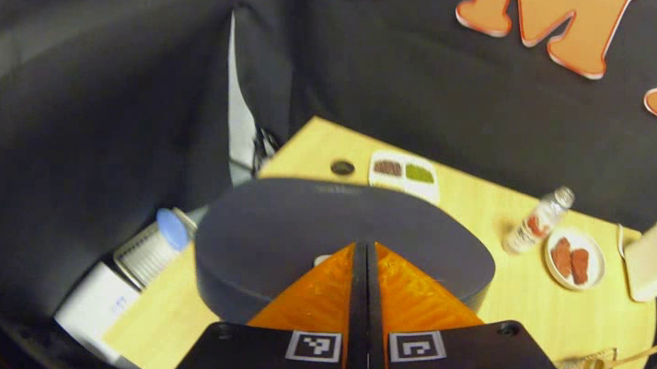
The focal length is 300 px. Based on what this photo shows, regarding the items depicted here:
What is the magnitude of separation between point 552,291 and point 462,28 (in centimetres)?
65.8

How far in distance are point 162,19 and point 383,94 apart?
0.62 meters

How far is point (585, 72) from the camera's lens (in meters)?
0.38

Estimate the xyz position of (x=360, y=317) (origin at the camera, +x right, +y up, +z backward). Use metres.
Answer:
(0.009, -0.053, -0.092)

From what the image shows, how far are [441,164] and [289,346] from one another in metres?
0.76

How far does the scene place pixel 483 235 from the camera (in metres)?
0.56

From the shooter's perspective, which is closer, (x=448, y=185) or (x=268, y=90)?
(x=448, y=185)

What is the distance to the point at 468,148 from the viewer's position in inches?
26.24

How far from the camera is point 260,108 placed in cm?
105.9

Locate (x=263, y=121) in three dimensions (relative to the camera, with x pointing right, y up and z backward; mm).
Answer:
(-262, 274, -1124)

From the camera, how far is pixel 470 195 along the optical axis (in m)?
0.66

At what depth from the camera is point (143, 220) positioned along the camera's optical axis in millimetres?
989

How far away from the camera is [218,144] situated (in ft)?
3.79

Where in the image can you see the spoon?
[622, 356]

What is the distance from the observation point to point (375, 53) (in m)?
0.64

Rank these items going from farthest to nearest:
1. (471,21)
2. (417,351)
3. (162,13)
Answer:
(162,13), (471,21), (417,351)

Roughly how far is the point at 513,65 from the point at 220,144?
1.10m

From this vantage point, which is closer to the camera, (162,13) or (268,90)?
(162,13)
